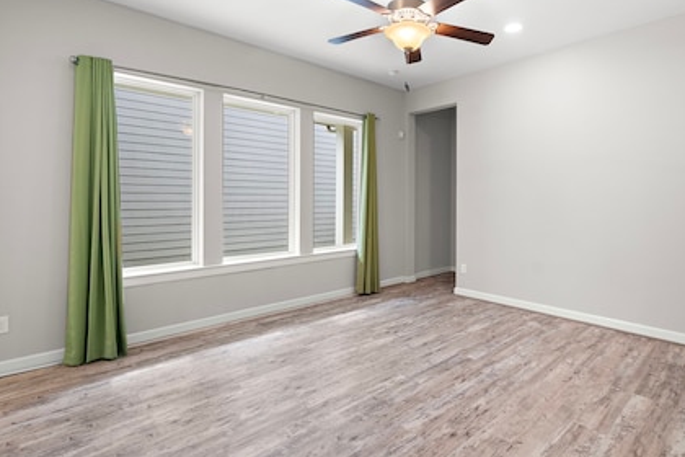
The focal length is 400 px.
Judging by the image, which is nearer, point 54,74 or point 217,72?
point 54,74

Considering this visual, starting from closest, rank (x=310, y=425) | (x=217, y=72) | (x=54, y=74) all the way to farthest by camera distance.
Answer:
(x=310, y=425) < (x=54, y=74) < (x=217, y=72)

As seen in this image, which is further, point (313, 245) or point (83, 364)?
point (313, 245)

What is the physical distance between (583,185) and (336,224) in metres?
3.17

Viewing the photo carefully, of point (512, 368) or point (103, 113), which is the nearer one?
point (512, 368)

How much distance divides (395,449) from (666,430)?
1528 mm

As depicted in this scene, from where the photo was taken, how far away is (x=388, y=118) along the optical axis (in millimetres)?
5671

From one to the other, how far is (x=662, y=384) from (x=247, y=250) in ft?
13.3

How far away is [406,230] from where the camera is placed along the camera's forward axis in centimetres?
603

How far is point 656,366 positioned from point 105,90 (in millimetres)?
4940

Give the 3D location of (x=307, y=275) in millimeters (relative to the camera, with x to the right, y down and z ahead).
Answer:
(-356, 540, 5087)

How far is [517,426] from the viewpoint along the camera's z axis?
7.31 ft

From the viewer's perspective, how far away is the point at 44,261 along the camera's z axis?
3609 millimetres

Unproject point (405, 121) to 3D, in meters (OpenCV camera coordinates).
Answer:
(1.00, -1.63, 5.83)

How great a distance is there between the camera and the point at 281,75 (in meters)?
4.64

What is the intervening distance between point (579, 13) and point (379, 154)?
10.1 feet

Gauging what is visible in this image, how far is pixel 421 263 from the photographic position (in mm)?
6454

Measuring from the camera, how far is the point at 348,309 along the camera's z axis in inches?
190

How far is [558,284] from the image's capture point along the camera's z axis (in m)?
4.07

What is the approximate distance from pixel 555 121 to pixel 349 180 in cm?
280

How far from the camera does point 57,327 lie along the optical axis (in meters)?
3.69

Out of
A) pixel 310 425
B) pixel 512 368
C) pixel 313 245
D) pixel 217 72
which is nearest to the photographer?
pixel 310 425

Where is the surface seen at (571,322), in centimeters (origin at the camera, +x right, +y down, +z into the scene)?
(243, 98, 390)
